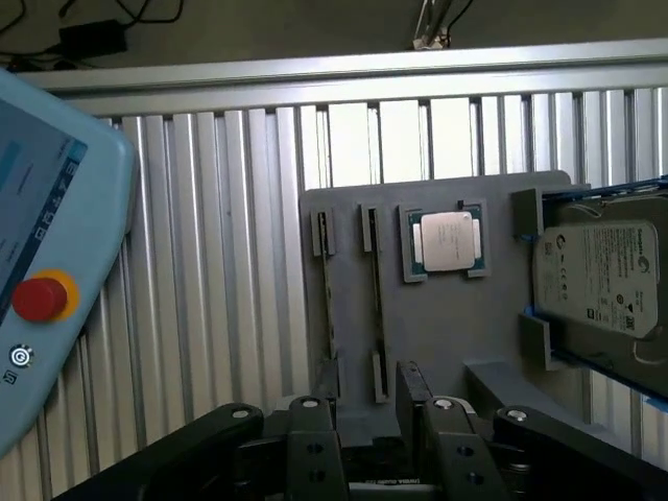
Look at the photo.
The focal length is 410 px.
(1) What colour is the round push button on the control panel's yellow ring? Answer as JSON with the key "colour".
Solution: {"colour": "red"}
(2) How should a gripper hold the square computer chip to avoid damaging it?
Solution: Gently, by its edges
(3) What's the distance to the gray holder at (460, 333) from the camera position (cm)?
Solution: Approximately 31.6cm.
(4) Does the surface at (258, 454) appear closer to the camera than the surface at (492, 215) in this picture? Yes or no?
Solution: Yes
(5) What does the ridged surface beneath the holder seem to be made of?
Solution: Metal, probably aluminium
